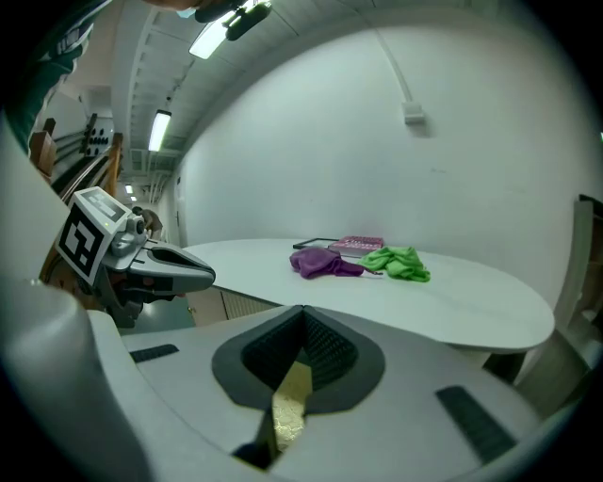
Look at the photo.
> What's the depth of the point at (259, 135) in this frame in centimetres? Round it. Digits only.
89
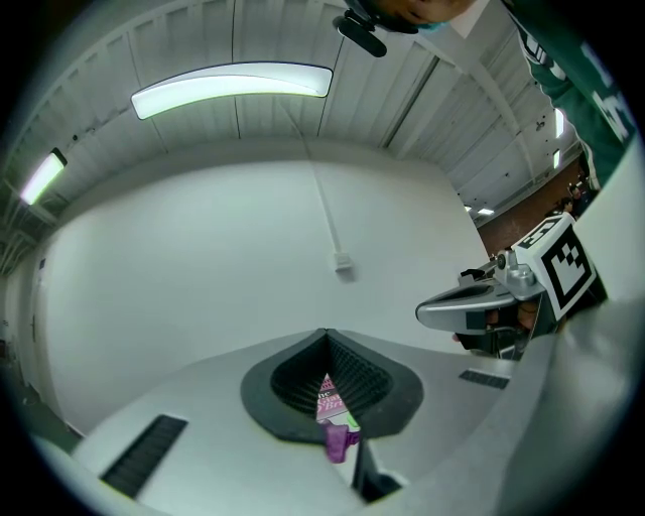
> What's the depth of the point at (426, 131) in this frame in centimetres? Round it. Digits only.
129
